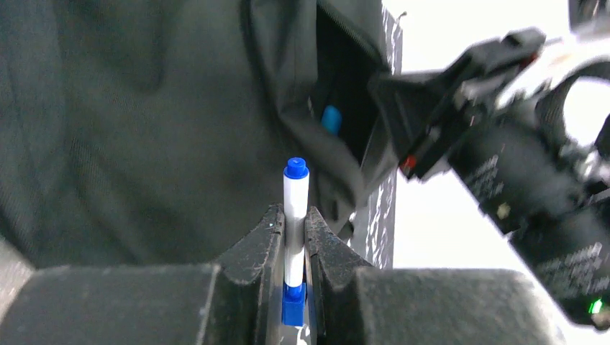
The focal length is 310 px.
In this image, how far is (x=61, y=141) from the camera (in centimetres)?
14.0

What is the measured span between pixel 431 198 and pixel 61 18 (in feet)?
2.379

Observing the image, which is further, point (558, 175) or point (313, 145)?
point (313, 145)

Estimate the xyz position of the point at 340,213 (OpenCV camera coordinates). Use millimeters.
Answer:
(39, 36, 291)

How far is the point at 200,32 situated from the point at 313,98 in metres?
0.104

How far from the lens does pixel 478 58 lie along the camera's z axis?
0.149 metres

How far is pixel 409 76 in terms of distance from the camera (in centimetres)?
21.6

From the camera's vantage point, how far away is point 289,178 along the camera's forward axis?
0.124 metres

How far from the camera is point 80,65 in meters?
0.156

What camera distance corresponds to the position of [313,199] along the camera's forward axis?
298mm

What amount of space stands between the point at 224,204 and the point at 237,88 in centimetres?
9.0

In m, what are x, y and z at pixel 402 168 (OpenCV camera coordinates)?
(0.072, -0.005, 0.217)

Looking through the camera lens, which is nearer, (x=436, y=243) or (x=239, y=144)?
(x=239, y=144)

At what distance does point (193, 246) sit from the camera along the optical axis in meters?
0.216

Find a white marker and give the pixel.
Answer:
(295, 208)

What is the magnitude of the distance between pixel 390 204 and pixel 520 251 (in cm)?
55.8

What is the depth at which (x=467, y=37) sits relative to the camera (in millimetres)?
690
